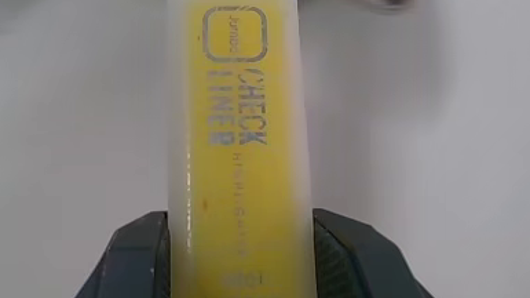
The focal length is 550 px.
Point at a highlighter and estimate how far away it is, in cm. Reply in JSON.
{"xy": [236, 105], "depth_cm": 9.2}
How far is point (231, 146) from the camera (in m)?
0.090
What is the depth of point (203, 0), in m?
0.098
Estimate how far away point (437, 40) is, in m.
0.202
